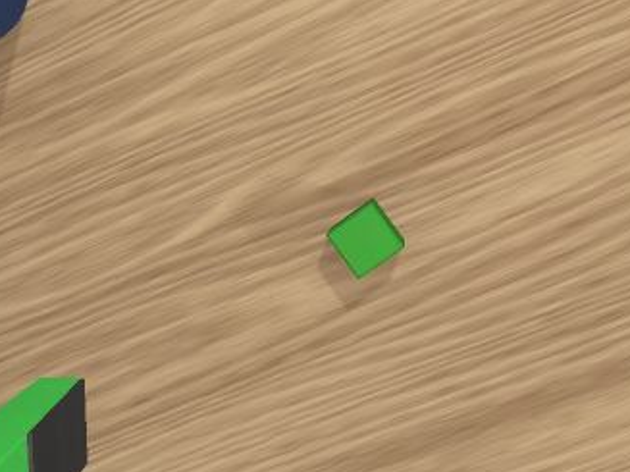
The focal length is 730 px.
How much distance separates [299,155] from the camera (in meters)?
0.357

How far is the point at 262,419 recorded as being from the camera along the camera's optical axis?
1.247 feet

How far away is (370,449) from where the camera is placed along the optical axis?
37.5 cm

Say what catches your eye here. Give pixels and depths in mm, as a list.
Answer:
- cube (367,237): 333 mm

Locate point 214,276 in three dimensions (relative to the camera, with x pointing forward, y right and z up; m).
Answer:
(0.372, -0.051, -0.020)

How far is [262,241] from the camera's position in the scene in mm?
366

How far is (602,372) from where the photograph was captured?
354 mm

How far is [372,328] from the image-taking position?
1.199 feet

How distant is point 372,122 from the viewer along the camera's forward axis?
1.148 ft

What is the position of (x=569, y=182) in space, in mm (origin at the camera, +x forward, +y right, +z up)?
(342, 121, 26)

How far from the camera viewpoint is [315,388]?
374 millimetres
